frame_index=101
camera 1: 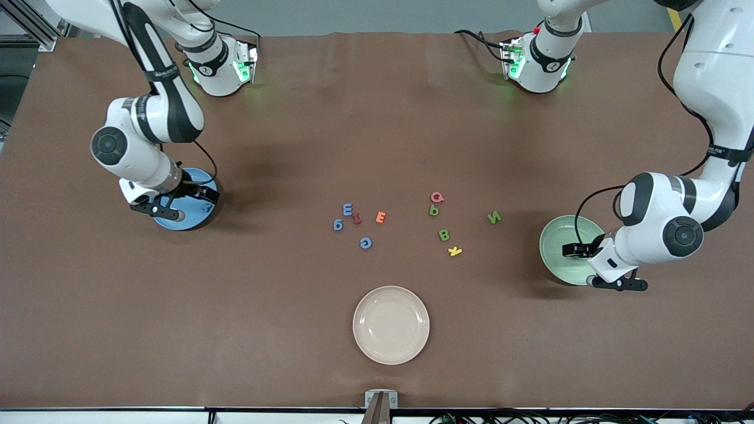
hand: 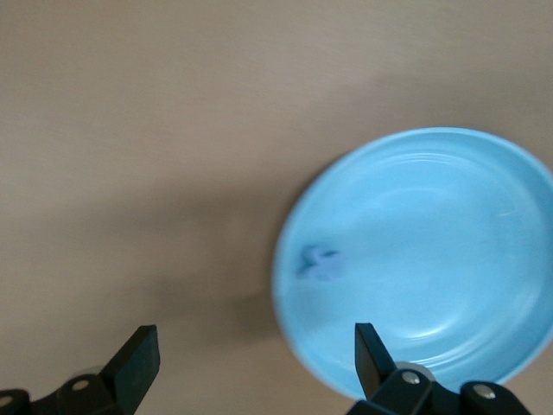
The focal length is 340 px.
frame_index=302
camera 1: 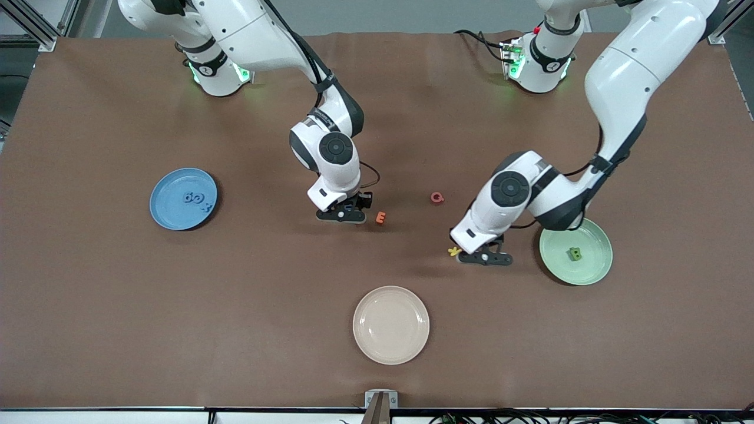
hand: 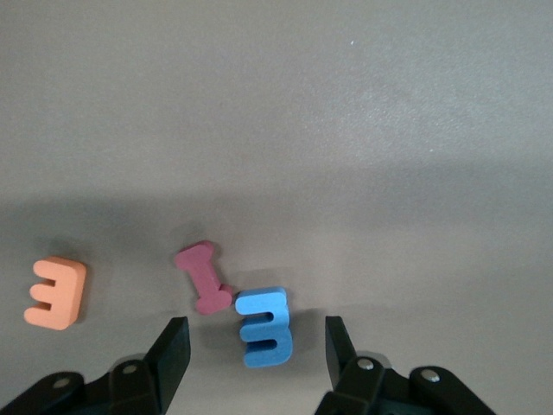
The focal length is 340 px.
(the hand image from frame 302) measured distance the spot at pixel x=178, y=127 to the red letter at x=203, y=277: 7.0 cm
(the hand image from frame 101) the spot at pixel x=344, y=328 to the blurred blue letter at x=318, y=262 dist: 5.5 cm
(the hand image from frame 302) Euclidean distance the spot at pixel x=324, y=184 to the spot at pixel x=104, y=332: 13.1 cm
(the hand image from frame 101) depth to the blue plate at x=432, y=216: 23.1 cm
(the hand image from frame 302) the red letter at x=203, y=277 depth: 15.6 cm
